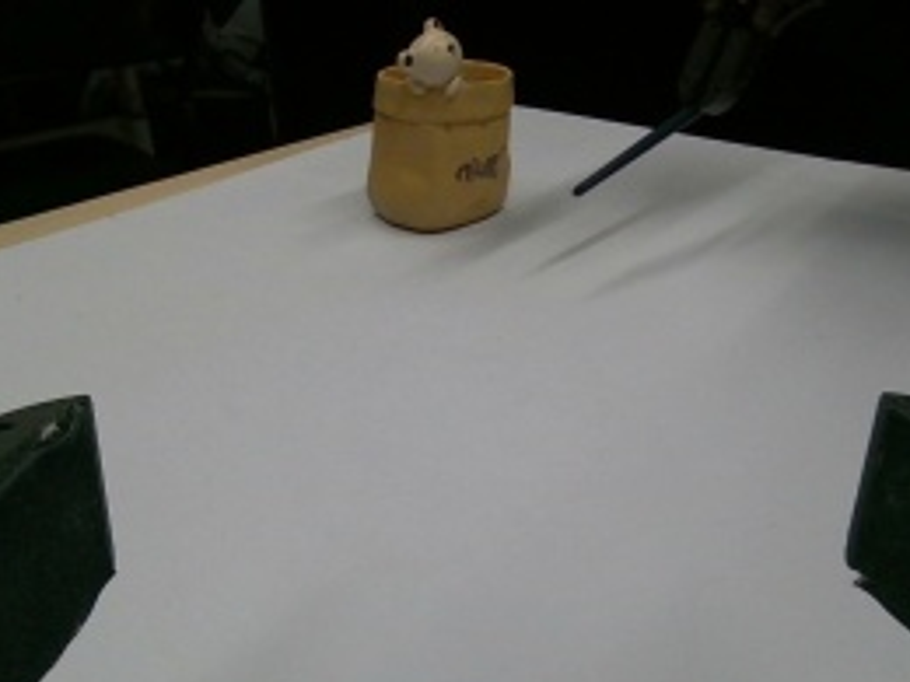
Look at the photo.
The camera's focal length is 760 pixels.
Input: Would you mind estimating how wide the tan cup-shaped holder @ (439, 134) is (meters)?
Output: Around 0.076 m.
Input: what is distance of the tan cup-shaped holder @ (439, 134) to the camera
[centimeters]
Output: Around 40.1 cm.
